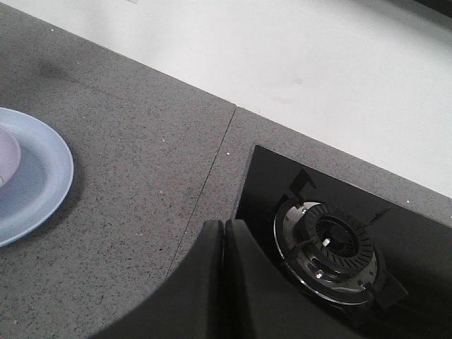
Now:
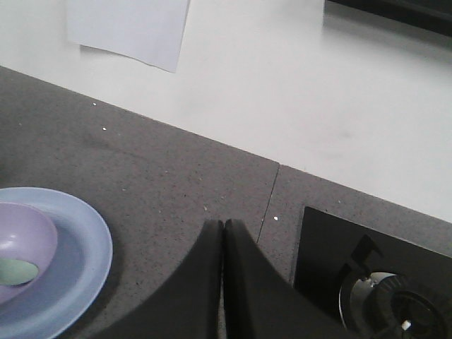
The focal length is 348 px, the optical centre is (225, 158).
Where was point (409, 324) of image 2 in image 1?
[328, 241]
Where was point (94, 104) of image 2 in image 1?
[52, 30]
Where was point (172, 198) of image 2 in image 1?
[132, 128]
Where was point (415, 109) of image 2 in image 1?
[360, 61]
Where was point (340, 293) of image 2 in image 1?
[276, 216]
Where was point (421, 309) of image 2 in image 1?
[341, 230]
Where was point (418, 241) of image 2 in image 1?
[349, 180]
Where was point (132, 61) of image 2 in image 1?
out of view
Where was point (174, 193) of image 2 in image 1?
[134, 125]
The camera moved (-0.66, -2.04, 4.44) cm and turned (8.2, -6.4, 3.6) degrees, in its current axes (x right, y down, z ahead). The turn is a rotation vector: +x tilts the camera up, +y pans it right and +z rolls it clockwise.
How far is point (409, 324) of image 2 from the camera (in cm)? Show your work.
In image 1: (328, 241)
Lens distortion: small
With the camera's turn undone = (328, 241) rotated by (-8.2, 6.4, -3.6) degrees = (385, 292)
Parallax in y = 292 − 324 = -32 px
Pixels from centre = 292 − 158 = 134 px
Depth = (focal length × move down − pixels from centre × move ahead) / parallax = (348 × (-2.04) − 134 × 4.44) / (-32) = (-709.92 − 594.96) / (-32) = -1304.88 / (-32) = 40.8 cm
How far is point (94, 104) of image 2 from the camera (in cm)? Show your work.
In image 1: (52, 30)
Lens distortion: small
With the camera's turn undone = (52, 30) rotated by (-8.2, 6.4, -3.6) degrees = (98, 97)
Parallax in y = 97 − 104 = -7 px, too small to triangulate
Estimated depth ≈ 72.1 cm
